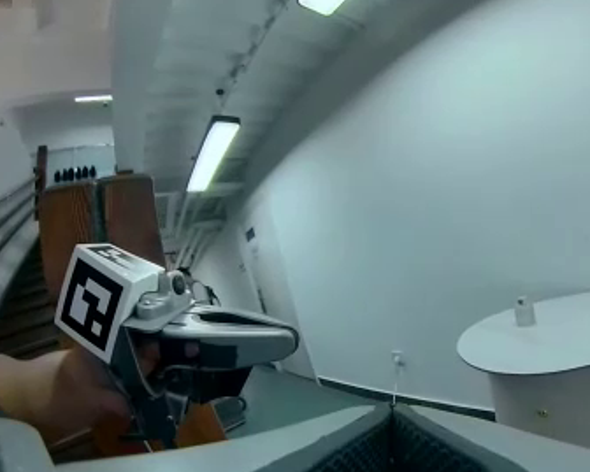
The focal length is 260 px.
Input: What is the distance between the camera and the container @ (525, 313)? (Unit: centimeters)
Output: 59.9
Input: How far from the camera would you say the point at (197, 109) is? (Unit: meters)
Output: 2.155
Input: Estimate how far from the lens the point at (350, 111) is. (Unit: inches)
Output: 66.6
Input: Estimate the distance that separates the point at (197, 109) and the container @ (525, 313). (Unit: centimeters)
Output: 249.0
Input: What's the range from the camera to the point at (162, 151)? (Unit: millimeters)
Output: 2544
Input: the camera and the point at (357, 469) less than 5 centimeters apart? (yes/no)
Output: No.
